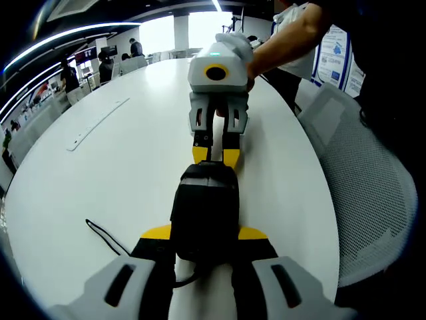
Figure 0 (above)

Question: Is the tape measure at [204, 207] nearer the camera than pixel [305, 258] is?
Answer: Yes

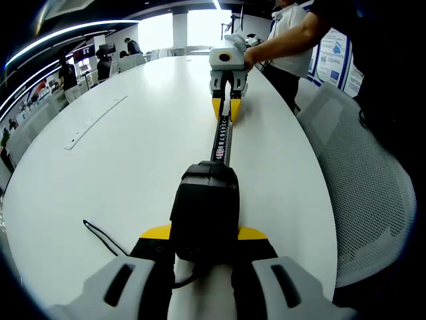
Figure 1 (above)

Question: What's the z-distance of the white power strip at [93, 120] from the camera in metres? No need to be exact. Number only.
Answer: 0.31

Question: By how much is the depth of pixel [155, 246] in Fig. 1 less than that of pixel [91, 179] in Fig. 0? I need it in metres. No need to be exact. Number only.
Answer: 0.11

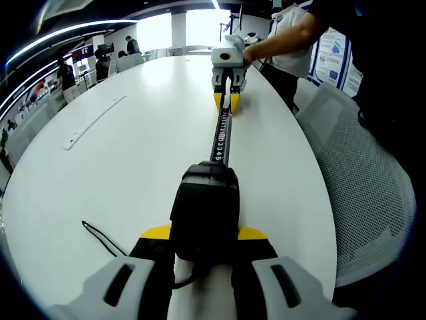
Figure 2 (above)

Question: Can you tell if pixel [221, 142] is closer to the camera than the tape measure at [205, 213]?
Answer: No

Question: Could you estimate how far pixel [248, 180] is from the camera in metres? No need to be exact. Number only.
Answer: 0.19

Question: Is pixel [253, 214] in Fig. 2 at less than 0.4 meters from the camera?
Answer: Yes

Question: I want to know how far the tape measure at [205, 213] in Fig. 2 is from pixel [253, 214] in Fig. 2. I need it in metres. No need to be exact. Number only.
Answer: 0.10

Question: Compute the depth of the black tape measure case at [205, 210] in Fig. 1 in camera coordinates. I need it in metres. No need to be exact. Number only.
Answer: 0.08

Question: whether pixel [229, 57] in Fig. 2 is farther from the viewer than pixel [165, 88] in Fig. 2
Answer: No

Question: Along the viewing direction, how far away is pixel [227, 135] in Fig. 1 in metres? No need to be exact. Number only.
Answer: 0.25

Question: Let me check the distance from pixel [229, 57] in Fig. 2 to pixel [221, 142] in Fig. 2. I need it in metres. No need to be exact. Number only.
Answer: 0.21

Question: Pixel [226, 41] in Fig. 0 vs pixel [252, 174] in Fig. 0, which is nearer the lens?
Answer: pixel [226, 41] in Fig. 0

